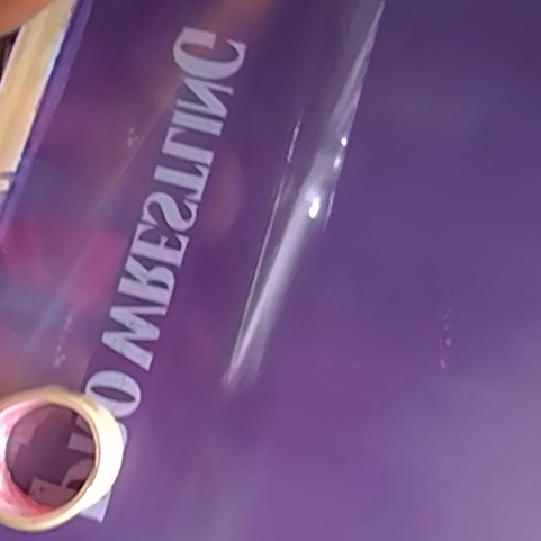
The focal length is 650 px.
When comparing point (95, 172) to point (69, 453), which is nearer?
point (69, 453)

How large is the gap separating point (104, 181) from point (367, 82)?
0.276 meters

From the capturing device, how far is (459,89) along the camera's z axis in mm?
547

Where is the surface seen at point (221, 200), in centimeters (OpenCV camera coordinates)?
(-4.9, -6.9, 64.2)

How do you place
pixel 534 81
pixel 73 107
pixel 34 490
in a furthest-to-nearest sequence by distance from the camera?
pixel 73 107 → pixel 534 81 → pixel 34 490

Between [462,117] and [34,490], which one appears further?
[462,117]

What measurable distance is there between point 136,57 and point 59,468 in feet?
1.226

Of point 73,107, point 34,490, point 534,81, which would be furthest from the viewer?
point 73,107

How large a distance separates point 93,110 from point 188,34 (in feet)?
0.481

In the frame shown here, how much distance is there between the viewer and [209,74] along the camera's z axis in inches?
20.67

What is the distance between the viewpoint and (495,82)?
0.540 metres

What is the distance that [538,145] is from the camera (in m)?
0.527

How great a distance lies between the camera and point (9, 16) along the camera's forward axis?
33.9 cm

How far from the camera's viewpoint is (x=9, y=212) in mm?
511

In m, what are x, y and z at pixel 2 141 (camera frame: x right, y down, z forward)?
(-0.214, -0.103, 0.511)

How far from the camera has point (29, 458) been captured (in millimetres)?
465

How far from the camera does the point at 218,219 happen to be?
650 millimetres

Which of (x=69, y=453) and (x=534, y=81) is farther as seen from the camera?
(x=534, y=81)

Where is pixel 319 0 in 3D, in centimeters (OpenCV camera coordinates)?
(4.2, -23.1, 55.2)

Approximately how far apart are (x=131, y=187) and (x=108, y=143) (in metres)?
0.048

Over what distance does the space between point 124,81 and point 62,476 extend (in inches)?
14.34

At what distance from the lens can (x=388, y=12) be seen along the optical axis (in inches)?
21.70
